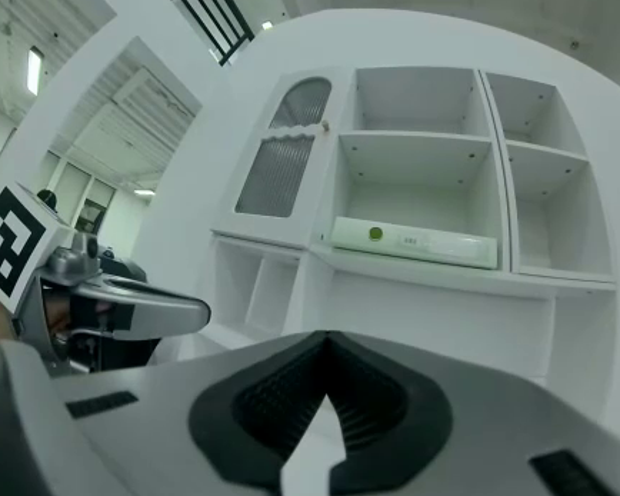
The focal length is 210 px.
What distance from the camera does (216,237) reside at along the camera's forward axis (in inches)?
22.37

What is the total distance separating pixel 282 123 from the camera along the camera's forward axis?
23.52 inches

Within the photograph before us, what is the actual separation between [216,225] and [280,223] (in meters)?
0.201

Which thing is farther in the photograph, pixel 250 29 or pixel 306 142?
pixel 250 29

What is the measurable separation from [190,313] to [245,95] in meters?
1.639

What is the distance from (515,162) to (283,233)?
0.614m

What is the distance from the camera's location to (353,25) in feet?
3.869

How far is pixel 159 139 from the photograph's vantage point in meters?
2.382

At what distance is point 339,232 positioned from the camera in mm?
427

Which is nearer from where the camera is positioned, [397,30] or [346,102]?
[346,102]

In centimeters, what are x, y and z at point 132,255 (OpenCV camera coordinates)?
(-116.9, 7.7, 122.3)

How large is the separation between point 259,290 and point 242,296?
0.219ft

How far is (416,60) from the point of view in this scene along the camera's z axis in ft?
2.744

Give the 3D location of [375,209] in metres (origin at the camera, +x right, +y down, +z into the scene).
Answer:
(0.215, -0.125, 0.682)

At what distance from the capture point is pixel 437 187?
616mm

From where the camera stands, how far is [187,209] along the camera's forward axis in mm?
1084

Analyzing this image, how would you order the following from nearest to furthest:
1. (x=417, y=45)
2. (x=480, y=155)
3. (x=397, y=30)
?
(x=480, y=155)
(x=417, y=45)
(x=397, y=30)

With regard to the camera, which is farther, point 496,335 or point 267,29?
point 267,29

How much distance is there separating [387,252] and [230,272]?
1.497 feet

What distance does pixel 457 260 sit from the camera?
13.74 inches

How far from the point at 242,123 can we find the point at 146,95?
5.181 feet

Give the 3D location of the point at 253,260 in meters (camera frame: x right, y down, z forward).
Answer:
(-0.191, 0.045, 0.729)

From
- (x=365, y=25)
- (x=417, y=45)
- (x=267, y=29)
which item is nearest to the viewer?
(x=417, y=45)
